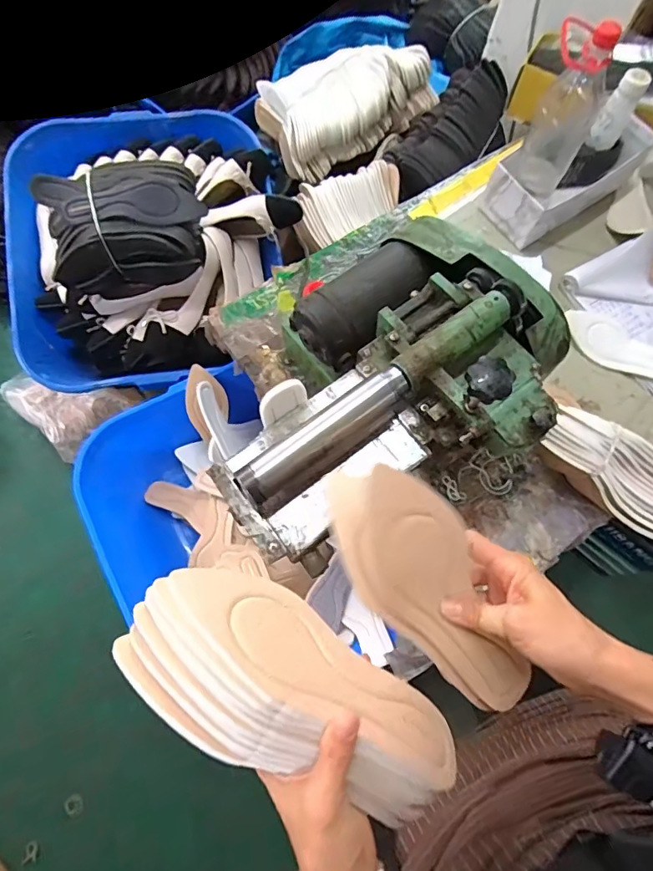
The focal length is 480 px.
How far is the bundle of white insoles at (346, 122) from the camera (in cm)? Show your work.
Opposite edges: (261, 129), (431, 61)
Actual size: about 43.9 cm
Size in pixels = sqrt((431 - 261)^2 + (129 - 61)^2) = 183 px
Depth = focal length * actual size / size in pixels = 480 * 43.9 / 183 = 115.1 cm
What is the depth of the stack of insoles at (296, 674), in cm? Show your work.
Opposite edges: (145, 594), (427, 805)
Actual size: about 23.5 cm
Size in pixels = sqrt((427 - 145)^2 + (805 - 594)^2) = 352 px
Depth = focal length * actual size / size in pixels = 480 * 23.5 / 352 = 32.0 cm
